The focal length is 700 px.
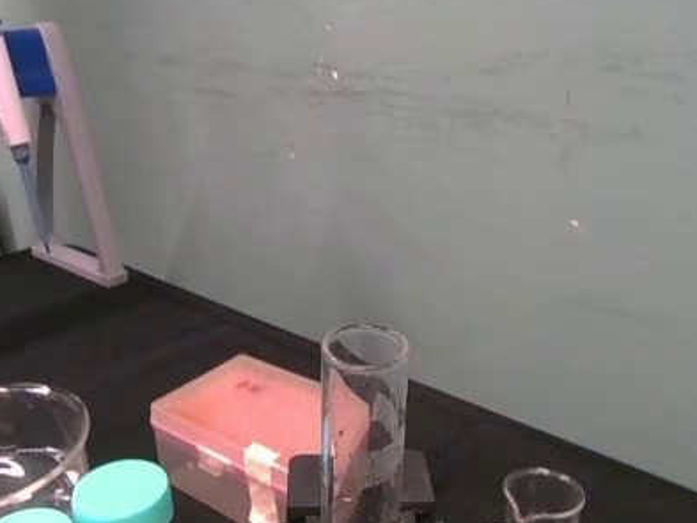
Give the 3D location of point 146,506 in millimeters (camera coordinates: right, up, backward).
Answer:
(-72, -87, -247)

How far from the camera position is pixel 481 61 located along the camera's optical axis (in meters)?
0.744

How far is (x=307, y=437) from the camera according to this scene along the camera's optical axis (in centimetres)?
39.9

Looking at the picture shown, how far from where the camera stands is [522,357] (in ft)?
2.712

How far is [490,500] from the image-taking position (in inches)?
16.89

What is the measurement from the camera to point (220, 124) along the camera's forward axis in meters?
1.057

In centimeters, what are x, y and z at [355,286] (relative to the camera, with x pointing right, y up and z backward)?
(0.9, -3.4, -97.2)

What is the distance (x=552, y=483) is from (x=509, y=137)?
457 mm

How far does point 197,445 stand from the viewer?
407mm

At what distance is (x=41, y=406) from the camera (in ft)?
1.045

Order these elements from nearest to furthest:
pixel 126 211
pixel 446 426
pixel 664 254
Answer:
1. pixel 446 426
2. pixel 664 254
3. pixel 126 211

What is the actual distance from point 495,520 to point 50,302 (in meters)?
0.508

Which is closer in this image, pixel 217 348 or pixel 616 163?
pixel 217 348

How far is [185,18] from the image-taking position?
3.412 ft

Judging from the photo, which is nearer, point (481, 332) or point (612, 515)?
point (612, 515)

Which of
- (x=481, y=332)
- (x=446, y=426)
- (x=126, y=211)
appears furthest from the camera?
(x=126, y=211)

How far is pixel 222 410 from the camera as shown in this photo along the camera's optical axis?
1.396ft

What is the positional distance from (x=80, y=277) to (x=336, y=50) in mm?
414

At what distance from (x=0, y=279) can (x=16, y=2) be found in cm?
85.4

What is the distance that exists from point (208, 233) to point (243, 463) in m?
0.811

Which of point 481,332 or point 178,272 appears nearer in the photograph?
point 481,332

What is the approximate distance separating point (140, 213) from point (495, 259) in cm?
73.5

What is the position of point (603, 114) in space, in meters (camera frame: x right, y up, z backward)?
(0.246, 0.143, -0.679)
